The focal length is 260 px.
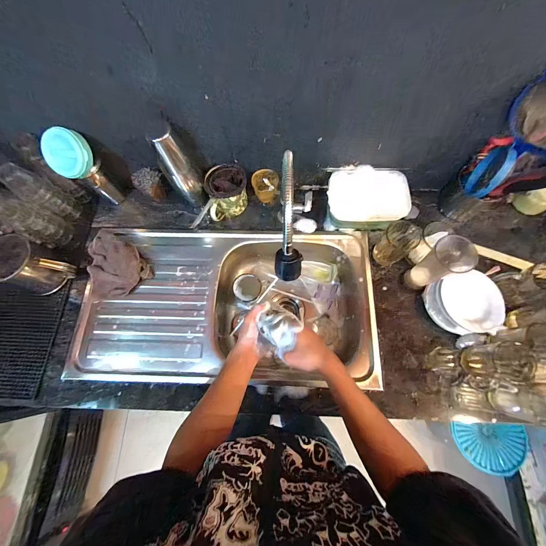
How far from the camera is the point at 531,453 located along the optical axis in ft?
3.489

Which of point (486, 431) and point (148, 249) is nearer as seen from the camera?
point (148, 249)

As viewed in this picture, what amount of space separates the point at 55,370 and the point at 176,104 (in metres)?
0.680

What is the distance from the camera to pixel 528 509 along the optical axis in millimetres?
1061

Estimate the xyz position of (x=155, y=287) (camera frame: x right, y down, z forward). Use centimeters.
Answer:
(-31.0, 3.7, 67.8)

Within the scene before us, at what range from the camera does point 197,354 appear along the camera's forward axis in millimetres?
625

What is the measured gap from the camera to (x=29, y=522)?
0.956m

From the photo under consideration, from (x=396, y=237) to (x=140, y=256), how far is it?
26.44 inches

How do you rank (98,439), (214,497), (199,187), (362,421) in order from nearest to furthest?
(214,497), (362,421), (199,187), (98,439)

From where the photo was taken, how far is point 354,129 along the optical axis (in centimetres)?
65.2

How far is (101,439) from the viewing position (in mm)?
1244

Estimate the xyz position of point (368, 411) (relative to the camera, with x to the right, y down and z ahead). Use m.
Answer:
(0.151, 0.220, 0.406)

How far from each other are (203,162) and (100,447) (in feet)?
4.643

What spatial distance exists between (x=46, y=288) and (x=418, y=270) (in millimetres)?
952

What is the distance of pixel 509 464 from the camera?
3.397 feet

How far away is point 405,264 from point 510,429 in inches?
39.29

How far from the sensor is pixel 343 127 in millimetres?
650

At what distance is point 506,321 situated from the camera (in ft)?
2.006

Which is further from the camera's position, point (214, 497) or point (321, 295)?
point (321, 295)

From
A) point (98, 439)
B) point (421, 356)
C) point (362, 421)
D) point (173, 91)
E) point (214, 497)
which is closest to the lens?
point (214, 497)

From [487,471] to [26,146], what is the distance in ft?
6.205

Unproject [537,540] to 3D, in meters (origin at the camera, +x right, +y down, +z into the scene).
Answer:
(1.044, 1.056, 1.009)

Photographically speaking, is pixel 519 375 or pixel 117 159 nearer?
pixel 519 375
